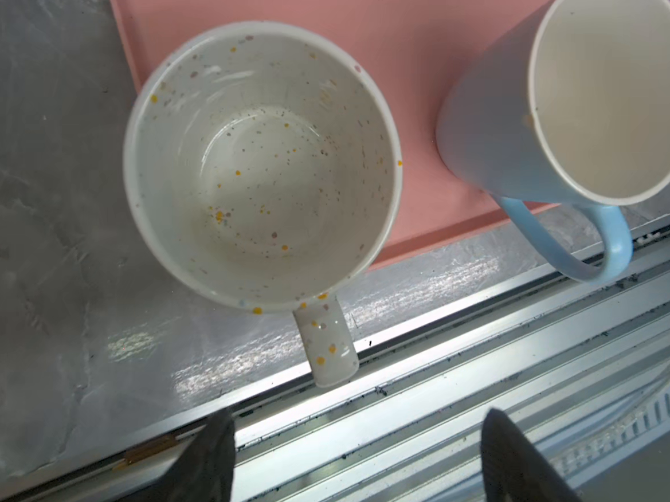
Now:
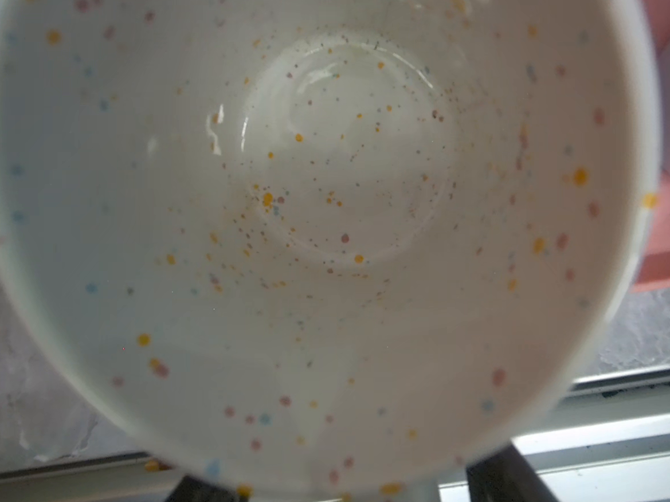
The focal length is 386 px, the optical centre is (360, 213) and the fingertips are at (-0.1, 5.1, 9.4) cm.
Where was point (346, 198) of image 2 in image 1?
[272, 208]
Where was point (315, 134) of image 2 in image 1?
[248, 169]
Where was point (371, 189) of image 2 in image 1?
[288, 201]
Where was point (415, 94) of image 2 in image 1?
[309, 141]
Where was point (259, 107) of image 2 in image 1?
[209, 155]
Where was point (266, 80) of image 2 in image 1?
[214, 138]
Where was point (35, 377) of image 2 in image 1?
[13, 397]
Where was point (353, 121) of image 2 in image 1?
[272, 159]
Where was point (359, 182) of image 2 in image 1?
[280, 197]
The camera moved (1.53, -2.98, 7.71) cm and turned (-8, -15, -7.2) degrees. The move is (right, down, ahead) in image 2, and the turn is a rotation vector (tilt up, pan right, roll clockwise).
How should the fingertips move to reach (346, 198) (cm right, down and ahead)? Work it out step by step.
Same point in image 1: (272, 208)
Lens distortion: small
With the camera's turn undone = (272, 208) rotated by (8, 15, 7.2) degrees = (379, 150)
Shift in y = 150 - 198 = -48 px
Pixels from centre = 150 - 213 = -63 px
Depth = (focal length × move down - pixels from centre × move ahead) / shift = (386 × (-2.98) - (-63) × 7.71) / (-48) = (-1150.28 - (-485.73)) / (-48) = -664.55 / (-48) = 13.8 cm
Right of the camera = (x - centre x) × depth / focal length = (346 - 360) × 13.8 / 386 = -0.5 cm
Down from the camera = (y - centre y) × depth / focal length = (198 - 213) × 13.8 / 386 = -0.5 cm
From the fingertips = (right, down, depth) - fingertips = (-0.5, -0.5, 13.8) - (-0.1, 5.1, 9.4) = (-0.4, -5.6, 4.4) cm
Between the fingers? no
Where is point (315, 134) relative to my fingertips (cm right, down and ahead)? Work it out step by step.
Same point in image 1: (248, 169)
Lens distortion: small
With the camera's turn undone = (248, 169) rotated by (8, 15, 7.2) degrees = (360, 108)
Shift in x = 360 - 315 = 45 px
Pixels from centre = 360 - 360 = 0 px
Depth = (focal length × move right - pixels from centre × move ahead) / shift = (386 × 1.53 - 0 × 7.71) / 45 = (590.58 - 0) / 45 = 590.58 / 45 = 13.1 cm
Right of the camera ≈ -1.5 cm
Down from the camera ≈ -2.5 cm
From the fingertips = (right, down, depth) - fingertips = (-1.5, -2.5, 13.1) - (-0.1, 5.1, 9.4) = (-1.4, -7.6, 3.7) cm
Between the fingers? no
